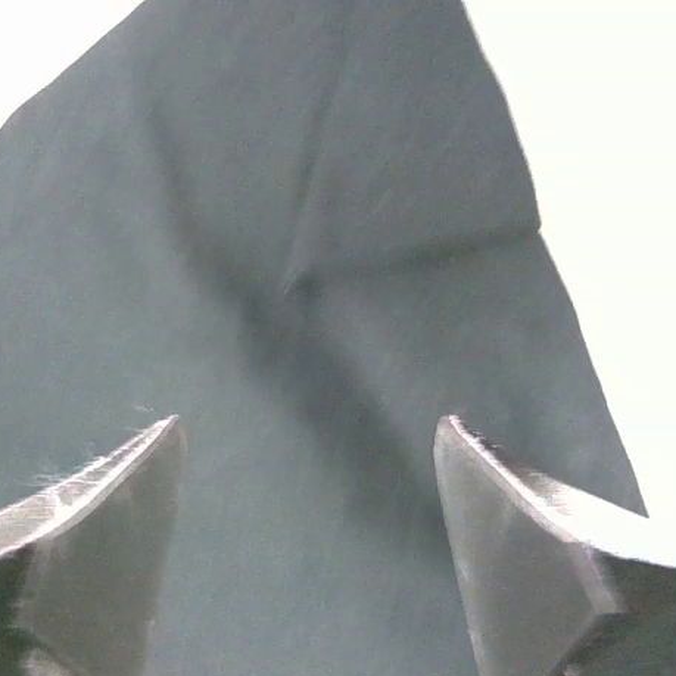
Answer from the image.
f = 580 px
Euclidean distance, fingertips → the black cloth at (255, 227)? 108 mm
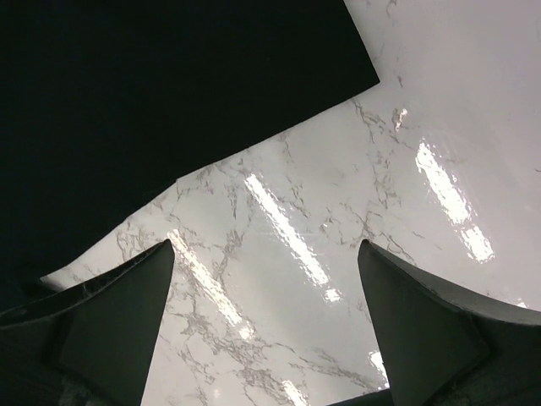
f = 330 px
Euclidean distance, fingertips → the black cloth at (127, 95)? 165 mm
